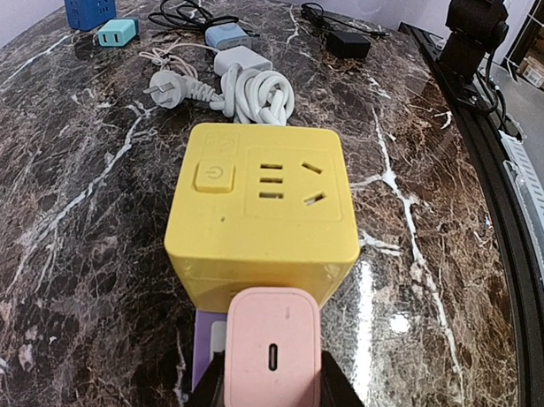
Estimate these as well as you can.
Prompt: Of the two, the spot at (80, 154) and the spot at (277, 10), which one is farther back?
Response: The spot at (277, 10).

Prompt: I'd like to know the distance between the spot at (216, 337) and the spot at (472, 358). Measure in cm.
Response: 17.4cm.

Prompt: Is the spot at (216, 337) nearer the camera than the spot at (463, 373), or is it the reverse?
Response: The spot at (216, 337).

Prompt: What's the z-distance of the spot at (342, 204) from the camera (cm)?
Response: 9.6cm.

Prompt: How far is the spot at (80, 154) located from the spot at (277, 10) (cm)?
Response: 41.1cm.

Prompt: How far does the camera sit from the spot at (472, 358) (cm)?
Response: 15.7cm.

